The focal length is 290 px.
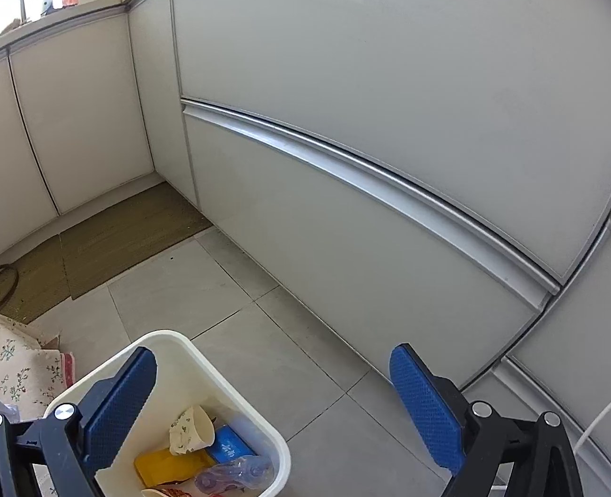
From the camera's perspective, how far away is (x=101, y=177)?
0.81m

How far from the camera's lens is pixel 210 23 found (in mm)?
360

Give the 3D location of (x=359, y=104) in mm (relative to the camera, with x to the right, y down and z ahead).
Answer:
(59, -150, 274)

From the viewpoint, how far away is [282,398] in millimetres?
496

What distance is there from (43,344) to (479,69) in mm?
821

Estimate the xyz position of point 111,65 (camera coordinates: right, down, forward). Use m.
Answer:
(-0.581, -0.597, 0.631)

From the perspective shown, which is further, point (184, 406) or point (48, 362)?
point (184, 406)

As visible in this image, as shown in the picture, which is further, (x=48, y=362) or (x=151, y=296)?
(x=151, y=296)

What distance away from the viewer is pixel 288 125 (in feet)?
1.18

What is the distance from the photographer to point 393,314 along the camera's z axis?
0.38 m

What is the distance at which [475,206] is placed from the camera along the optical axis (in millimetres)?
232

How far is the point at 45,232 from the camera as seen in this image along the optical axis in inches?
29.02

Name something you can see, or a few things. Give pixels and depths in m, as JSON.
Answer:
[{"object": "crushed plastic bottle", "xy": [232, 474], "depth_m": 0.319}, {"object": "blue packet", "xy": [229, 448], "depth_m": 0.374}, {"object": "yellow wrapper", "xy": [163, 467], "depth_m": 0.331}, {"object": "paper cup", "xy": [192, 431], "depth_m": 0.359}, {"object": "woven mat", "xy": [114, 245], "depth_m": 0.771}, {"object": "white trash bin", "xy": [274, 448], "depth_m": 0.220}]

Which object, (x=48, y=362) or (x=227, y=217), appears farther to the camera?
(x=227, y=217)

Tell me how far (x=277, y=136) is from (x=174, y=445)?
503mm

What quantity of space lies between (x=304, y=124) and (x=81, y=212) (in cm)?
93.3

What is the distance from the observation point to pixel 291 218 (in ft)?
1.50

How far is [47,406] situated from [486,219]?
0.52 metres
